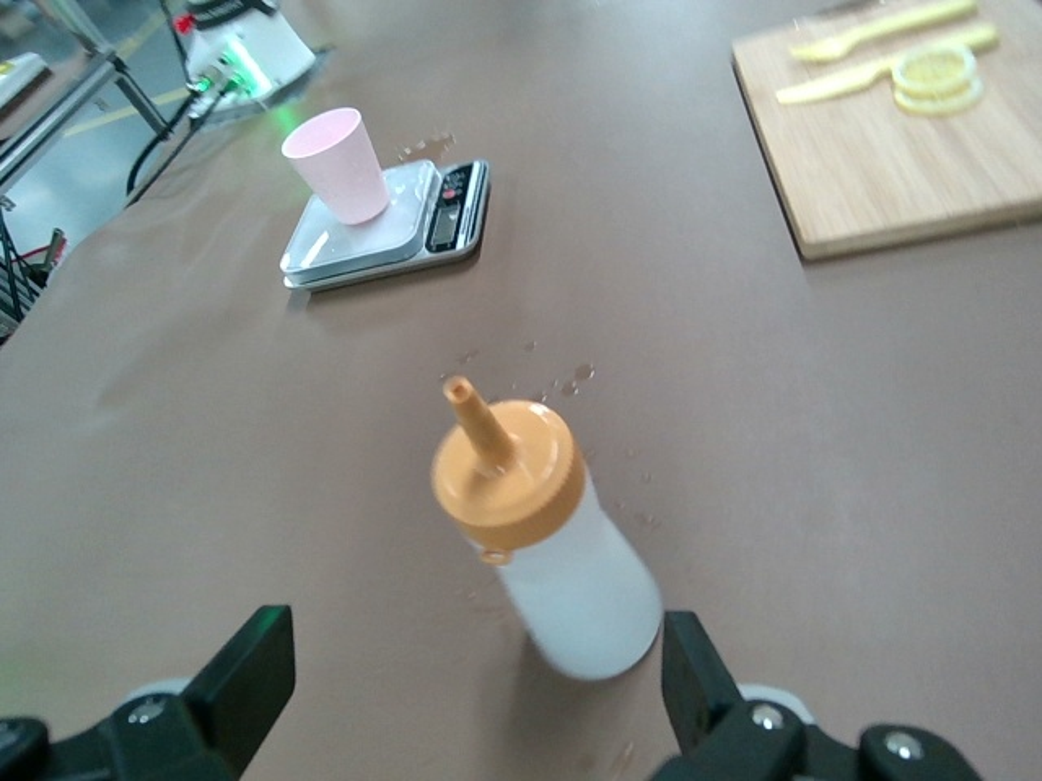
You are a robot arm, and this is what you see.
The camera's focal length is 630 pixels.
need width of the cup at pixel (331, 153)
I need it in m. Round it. I'd put it at 0.07 m.
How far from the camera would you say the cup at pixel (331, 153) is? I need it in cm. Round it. I'd say 53 cm.
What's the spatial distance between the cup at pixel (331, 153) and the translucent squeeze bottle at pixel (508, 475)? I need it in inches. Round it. approx 17 in
